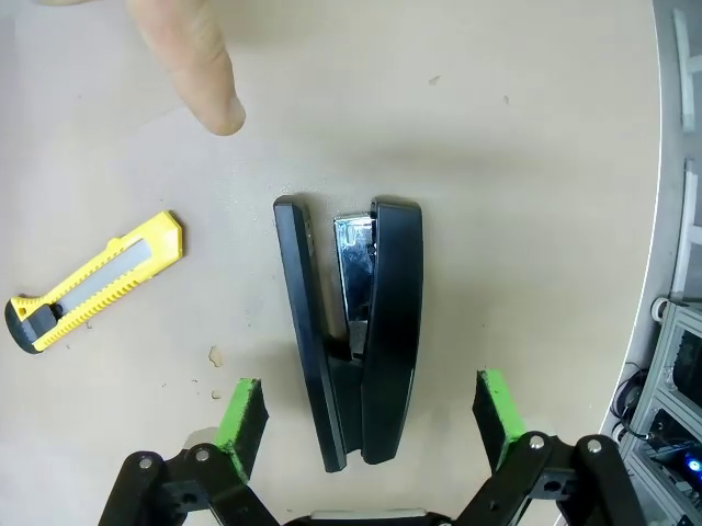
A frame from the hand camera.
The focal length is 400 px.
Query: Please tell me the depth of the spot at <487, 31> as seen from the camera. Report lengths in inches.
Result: Its depth is about 5.8 inches.
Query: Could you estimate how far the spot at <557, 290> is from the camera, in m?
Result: It's roughly 0.174 metres from the lens.
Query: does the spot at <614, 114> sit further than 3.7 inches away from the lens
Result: yep
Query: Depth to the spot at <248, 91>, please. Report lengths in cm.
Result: Its depth is about 15.7 centimetres.
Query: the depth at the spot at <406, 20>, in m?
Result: Maybe 0.148 metres.
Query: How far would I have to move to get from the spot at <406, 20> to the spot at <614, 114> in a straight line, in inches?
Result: Around 4.3 inches.
